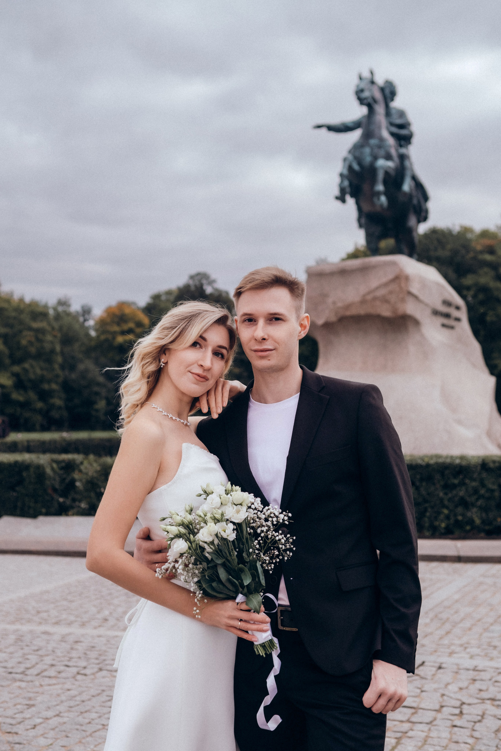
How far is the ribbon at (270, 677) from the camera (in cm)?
225.0
